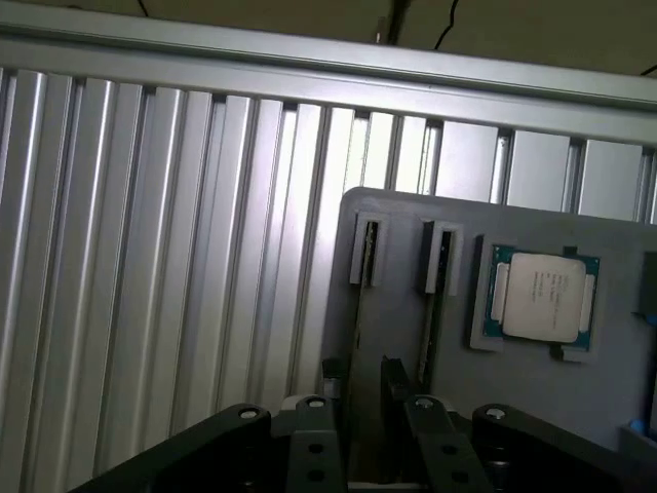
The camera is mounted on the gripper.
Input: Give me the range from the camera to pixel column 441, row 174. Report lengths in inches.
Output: I'd say 8.7 inches.
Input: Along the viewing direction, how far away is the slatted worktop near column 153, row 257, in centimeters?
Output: Somewhere near 22.2 centimeters.
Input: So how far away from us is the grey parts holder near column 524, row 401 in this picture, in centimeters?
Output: The depth is 21.2 centimeters.
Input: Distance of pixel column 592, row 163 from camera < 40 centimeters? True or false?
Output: True.
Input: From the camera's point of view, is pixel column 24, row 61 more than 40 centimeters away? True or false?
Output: False.
